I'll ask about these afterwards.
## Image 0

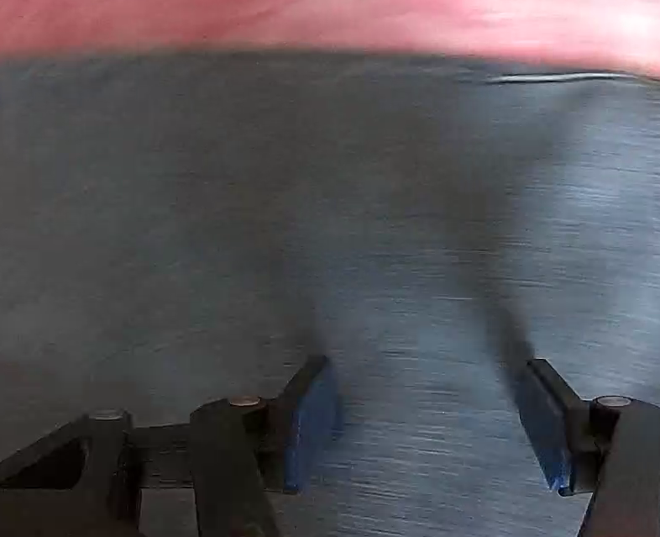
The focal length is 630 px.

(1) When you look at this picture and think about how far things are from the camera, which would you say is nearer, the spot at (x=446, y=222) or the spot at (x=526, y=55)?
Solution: spot at (x=446, y=222)
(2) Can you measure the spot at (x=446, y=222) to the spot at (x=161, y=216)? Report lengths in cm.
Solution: 9.6
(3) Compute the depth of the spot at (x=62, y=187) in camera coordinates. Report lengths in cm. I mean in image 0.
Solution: 21.7
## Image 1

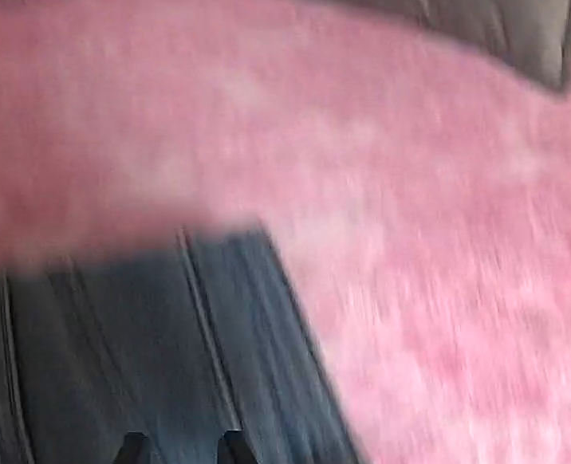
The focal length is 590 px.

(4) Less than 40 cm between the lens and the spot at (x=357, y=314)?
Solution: Yes
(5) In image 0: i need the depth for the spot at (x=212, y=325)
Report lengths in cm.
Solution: 18.9
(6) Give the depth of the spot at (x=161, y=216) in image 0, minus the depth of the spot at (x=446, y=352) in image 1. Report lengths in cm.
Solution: -8.5
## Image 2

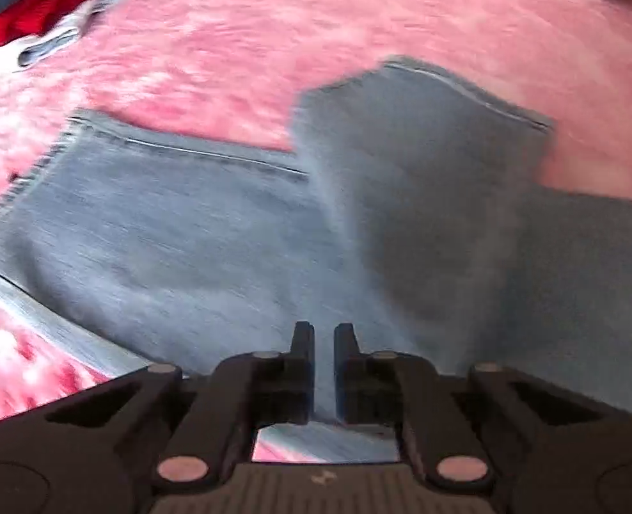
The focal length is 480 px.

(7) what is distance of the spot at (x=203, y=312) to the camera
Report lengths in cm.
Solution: 25.0
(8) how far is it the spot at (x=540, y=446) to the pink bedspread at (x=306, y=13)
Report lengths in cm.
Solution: 50.4
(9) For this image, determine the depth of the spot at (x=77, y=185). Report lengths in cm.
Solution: 29.8
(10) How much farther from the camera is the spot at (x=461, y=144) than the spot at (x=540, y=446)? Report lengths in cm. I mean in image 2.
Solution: 26.6
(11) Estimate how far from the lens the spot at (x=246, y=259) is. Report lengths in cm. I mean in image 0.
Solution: 19.9
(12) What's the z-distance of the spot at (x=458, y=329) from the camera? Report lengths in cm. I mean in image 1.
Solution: 30.7
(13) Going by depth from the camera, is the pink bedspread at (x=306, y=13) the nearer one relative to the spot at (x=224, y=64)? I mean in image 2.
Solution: No
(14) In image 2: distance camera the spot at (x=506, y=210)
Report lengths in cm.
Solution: 29.4
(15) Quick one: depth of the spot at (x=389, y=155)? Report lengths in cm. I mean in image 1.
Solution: 44.8
